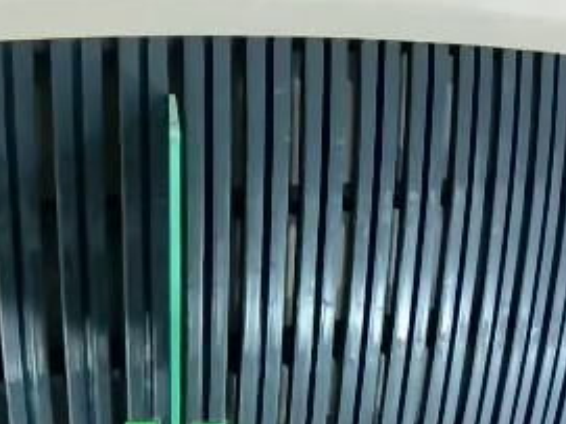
Operator: Work out how far the surface at (343, 203) is from the camera's viewpoint. Round it.
Robot: 8 inches
Operator: For the log: distance between the surface at (314, 191) and the surface at (222, 3)? Round it.
Robot: 2 inches
Operator: Between the surface at (356, 249) and the surface at (72, 412), what's the distance? Round it.
Robot: 4 inches
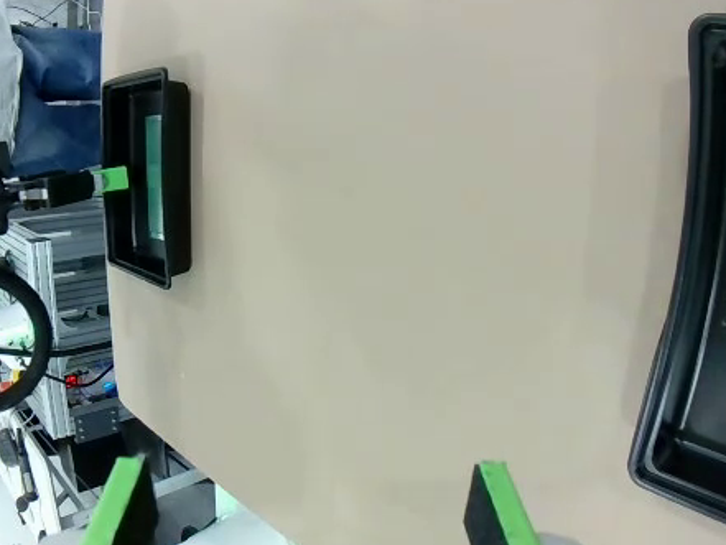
Operator: Work out how far the surface at (2, 519) is from the camera's viewpoint. Round it.
Robot: 109 inches
Operator: For the log: distance between the surface at (669, 48) and the surface at (376, 386)? Round it.
Robot: 10 inches
Operator: Between the surface at (265, 427) and the surface at (25, 451), what's the distance? Round it.
Robot: 65 inches
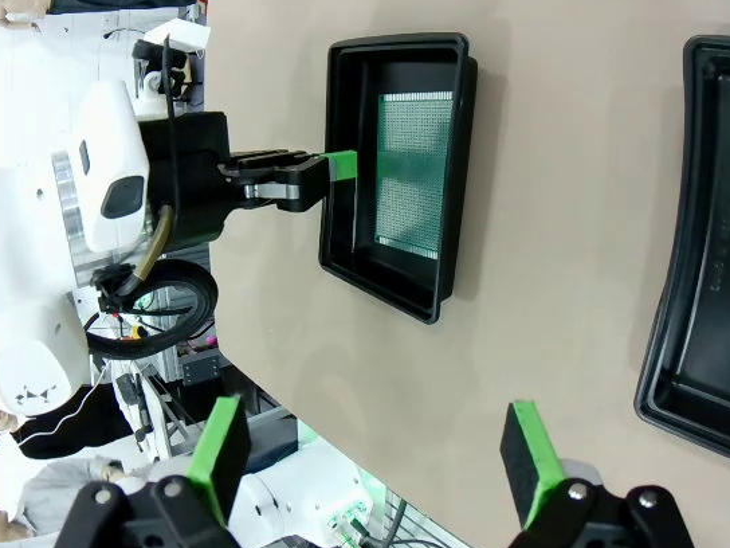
Operator: Work out how far the surface at (689, 94) is from the camera's viewpoint. Round it.
Robot: 7 inches
Operator: For the log: distance between the surface at (689, 94) and the surface at (404, 191)? Round it.
Robot: 9 inches
Operator: Between the surface at (360, 102) and the surface at (518, 102), what's the distance? Round it.
Robot: 6 inches
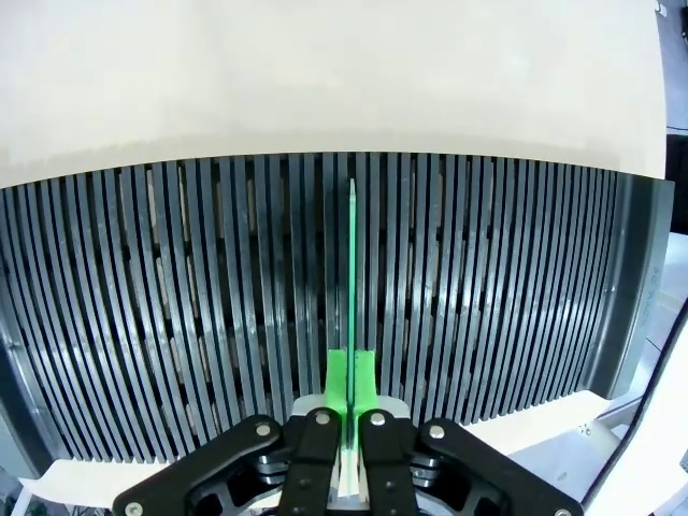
Operator: Work out how far the surface at (194, 216) is from the camera's viewpoint. Round it.
Robot: 7 inches
Operator: For the log: distance between the surface at (194, 216) and the surface at (490, 228)? Round it.
Robot: 6 inches
Operator: Between the surface at (483, 63) and the surface at (153, 271), what's the distance? Round it.
Robot: 9 inches
